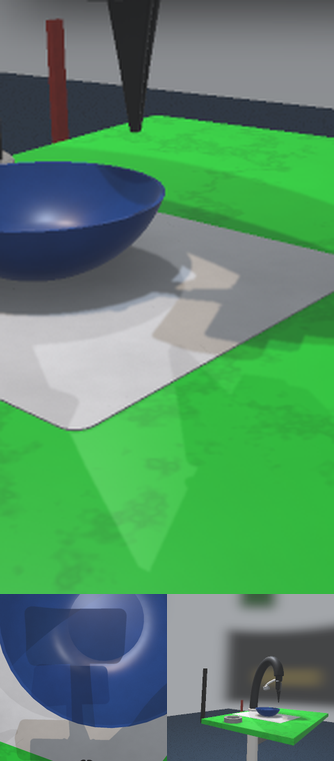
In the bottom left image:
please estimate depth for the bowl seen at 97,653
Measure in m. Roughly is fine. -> ~0.18 m
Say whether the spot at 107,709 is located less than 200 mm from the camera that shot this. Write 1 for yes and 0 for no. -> 1
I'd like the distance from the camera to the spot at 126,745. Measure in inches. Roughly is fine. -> ~9 in
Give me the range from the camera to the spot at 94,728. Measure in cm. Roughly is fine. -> ~21 cm
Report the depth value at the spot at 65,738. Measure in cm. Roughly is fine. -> ~22 cm
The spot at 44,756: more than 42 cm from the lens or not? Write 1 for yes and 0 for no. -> 0
